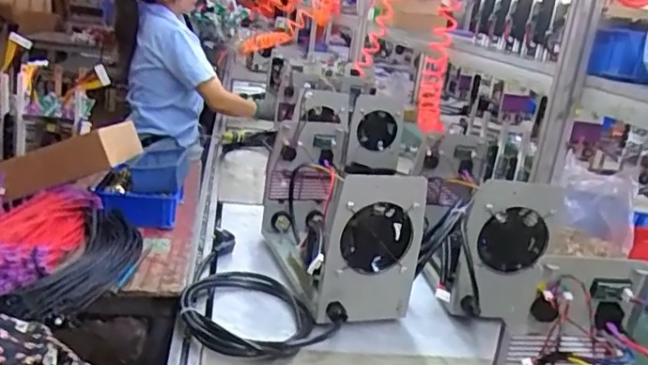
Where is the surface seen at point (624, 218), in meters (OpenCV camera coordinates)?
(0.568, 0.068, 1.131)

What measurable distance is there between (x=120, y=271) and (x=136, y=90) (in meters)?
1.401

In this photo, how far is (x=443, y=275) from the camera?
3.514 feet

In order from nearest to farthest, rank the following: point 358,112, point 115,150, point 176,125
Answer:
point 115,150 → point 358,112 → point 176,125

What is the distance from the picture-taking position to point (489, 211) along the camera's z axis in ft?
3.022

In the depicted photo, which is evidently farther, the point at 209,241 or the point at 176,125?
the point at 176,125

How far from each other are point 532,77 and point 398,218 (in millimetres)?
604

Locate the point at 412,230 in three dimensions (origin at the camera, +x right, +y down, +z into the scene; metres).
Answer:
(0.132, 0.072, 0.889)

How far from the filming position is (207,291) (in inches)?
37.93

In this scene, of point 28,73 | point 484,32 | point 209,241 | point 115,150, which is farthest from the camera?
point 484,32

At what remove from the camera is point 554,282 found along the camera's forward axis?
626 mm

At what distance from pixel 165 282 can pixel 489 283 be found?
0.509 metres

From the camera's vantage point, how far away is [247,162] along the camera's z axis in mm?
1723

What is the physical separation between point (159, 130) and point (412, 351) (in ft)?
5.155

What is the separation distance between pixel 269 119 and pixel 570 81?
4.328 feet

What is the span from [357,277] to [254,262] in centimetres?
27.5

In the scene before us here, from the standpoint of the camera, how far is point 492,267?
956mm

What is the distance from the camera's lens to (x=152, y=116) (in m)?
2.191

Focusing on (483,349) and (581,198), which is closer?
(483,349)

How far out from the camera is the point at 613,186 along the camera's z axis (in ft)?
3.624

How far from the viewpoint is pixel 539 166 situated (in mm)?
1151

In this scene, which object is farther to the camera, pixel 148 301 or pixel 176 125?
pixel 176 125

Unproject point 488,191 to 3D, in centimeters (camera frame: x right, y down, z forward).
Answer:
(25.1, 1.4, 91.3)
